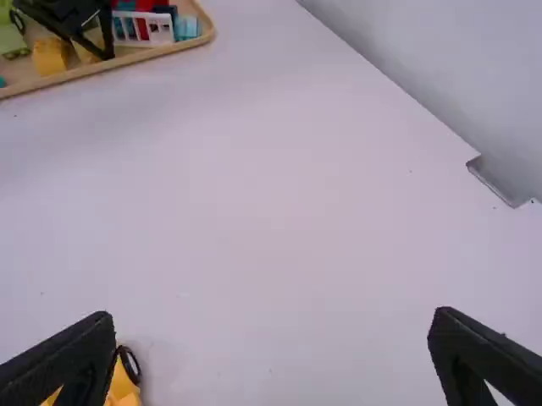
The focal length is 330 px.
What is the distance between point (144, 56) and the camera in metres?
0.432

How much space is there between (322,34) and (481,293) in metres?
0.404

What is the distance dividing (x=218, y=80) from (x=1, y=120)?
249 millimetres

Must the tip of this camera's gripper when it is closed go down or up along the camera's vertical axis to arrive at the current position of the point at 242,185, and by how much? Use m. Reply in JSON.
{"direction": "up", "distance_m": 0.056}

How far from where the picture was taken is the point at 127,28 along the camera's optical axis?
1.428ft

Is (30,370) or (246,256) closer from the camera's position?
(30,370)

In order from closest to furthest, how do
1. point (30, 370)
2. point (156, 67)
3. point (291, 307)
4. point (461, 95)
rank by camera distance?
point (30, 370), point (291, 307), point (461, 95), point (156, 67)

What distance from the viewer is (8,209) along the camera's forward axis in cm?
30.6

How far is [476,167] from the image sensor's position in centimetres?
35.5

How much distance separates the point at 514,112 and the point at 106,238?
1.374 ft

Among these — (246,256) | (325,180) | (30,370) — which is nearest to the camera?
(30,370)

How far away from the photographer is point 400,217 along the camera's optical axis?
0.313m

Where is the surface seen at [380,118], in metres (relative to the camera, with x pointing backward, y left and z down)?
(-0.390, -0.128, -0.104)

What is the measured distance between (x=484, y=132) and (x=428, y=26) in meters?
0.139

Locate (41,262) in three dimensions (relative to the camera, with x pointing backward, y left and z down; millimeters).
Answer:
(-278, 196, 47)

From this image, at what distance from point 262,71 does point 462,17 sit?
0.757 ft

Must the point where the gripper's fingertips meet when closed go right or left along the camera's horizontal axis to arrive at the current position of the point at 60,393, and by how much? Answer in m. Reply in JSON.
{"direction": "left", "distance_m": 0.053}

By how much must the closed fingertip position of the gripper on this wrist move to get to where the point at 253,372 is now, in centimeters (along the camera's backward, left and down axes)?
(-14.2, 1.4, 8.4)

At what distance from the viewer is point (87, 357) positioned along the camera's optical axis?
0.081 meters

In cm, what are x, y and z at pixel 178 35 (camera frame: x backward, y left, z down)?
(-44.8, 12.7, -23.2)

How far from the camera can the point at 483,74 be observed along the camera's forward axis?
1.152ft

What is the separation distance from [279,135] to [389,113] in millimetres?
138

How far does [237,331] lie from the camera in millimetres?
252

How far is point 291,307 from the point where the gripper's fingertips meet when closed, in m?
0.175

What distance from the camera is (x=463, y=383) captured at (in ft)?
0.266

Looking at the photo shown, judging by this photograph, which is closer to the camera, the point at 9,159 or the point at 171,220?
the point at 171,220

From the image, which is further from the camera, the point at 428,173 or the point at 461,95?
the point at 461,95
